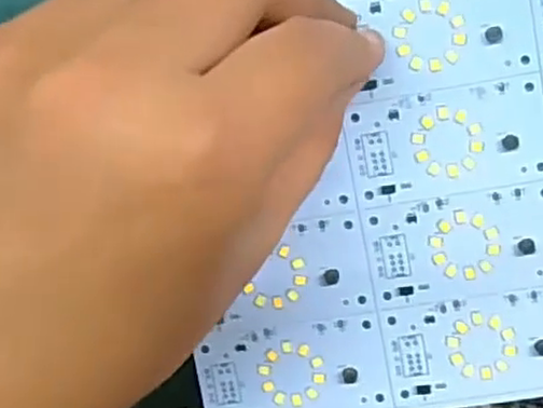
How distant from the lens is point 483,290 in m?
0.224

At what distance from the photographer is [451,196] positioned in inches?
8.67

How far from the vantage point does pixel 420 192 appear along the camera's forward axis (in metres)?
0.221

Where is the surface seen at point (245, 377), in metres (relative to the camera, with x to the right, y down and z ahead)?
(-0.008, 0.055, 0.241)

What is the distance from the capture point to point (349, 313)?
0.762ft

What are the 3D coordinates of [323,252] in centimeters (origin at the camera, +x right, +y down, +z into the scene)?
(1.7, 1.5, 23.0)

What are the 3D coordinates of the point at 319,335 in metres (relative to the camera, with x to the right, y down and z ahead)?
(0.016, 0.041, 0.235)

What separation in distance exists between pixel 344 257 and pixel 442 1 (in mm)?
83

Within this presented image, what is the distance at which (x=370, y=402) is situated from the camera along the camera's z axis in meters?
0.236

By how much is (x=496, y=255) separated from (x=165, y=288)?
0.378 feet

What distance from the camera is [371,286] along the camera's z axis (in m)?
0.230

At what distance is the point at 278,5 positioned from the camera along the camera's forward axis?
17.3 cm

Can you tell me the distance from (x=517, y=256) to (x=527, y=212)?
14 millimetres

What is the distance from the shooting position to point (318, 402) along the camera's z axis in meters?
0.238

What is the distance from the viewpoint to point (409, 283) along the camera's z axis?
22.7 centimetres
